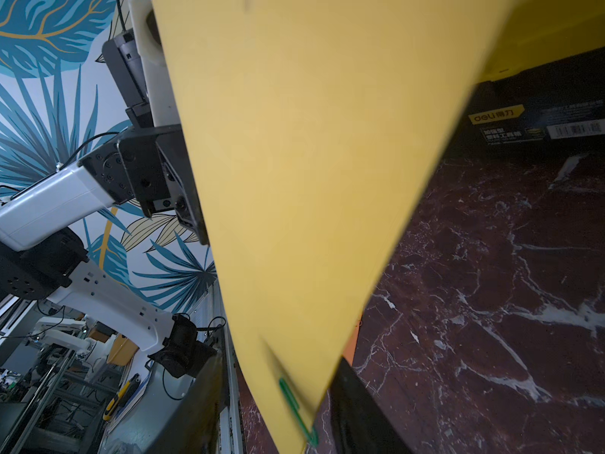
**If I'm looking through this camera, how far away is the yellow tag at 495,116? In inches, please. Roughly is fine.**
13

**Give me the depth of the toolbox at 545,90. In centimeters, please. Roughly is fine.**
27

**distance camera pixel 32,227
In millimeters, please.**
276

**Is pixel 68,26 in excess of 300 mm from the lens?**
yes

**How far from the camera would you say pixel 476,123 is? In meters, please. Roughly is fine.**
0.35

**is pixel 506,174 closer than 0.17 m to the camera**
no

